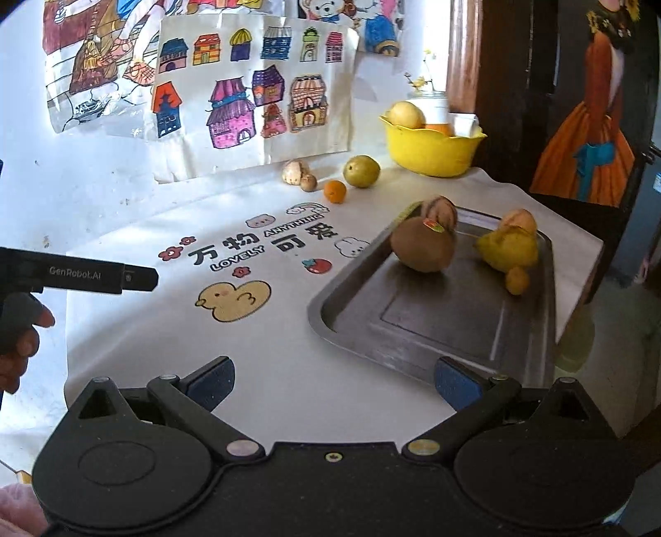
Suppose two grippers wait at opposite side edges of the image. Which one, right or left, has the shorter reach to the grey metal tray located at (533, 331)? right
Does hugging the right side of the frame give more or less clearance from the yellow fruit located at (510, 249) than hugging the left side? less
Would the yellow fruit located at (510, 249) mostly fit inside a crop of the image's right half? yes
